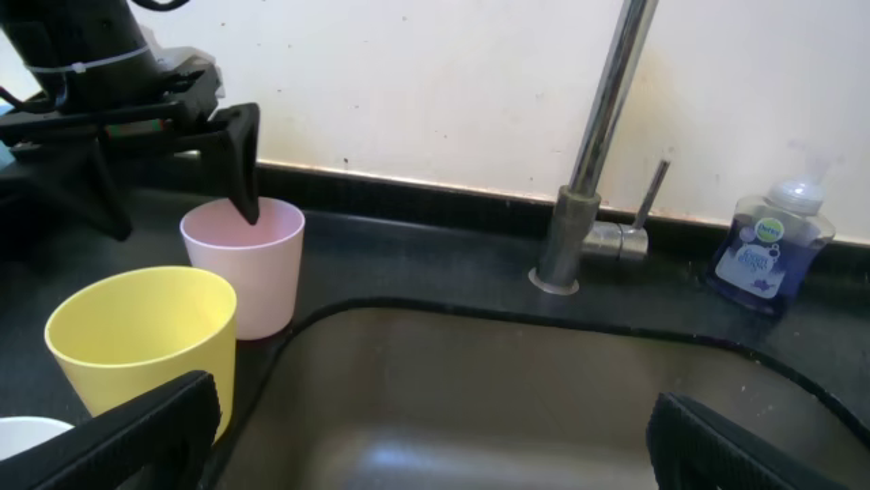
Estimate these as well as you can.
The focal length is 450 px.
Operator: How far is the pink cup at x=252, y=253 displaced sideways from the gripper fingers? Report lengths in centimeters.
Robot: 11 cm to the left
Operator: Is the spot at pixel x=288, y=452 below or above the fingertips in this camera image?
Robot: below
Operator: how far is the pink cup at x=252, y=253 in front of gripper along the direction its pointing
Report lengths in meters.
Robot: about 0.14 m
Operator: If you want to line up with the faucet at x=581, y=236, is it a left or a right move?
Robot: right
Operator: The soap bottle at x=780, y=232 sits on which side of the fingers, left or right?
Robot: right
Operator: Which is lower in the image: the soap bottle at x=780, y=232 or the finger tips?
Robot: the finger tips
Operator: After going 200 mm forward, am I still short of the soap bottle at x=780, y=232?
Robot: yes
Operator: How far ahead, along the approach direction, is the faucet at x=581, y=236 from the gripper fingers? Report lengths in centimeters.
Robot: about 24 cm
